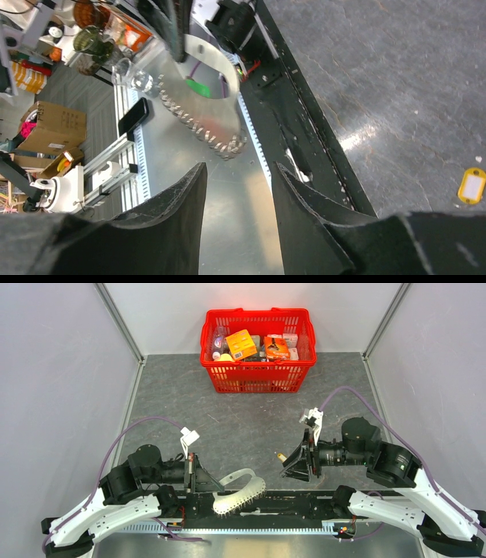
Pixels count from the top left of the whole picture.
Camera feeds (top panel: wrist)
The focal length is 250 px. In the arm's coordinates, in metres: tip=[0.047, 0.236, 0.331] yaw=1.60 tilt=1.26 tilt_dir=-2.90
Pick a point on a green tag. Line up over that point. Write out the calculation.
Green tag: pixel (198, 87)
Where the gripper would land: (345, 198)
Gap right in the picture ≈ -0.074 m
Gap up in the picture ≈ 0.095 m
Picture right, in the arm's axes = (cos(yaw), sin(yaw)) = (cos(1.60), sin(1.60)) = (-0.029, 1.000)
Picture up, in the arm's axes = (-sin(yaw), cos(yaw)) = (-1.000, -0.029)
Move = gap right × picture right + gap up × picture up = -0.074 × (-0.029, 1.000) + 0.095 × (-1.000, -0.029) = (-0.093, -0.077) m
Goal = tip + move = (0.047, 0.236) + (-0.093, -0.077) = (-0.046, 0.159) m
Length of the move = √((-0.093)² + (-0.077)²) = 0.121 m
Lined up before the move (within 0.02 m)? 0.121 ≥ 0.02, so no
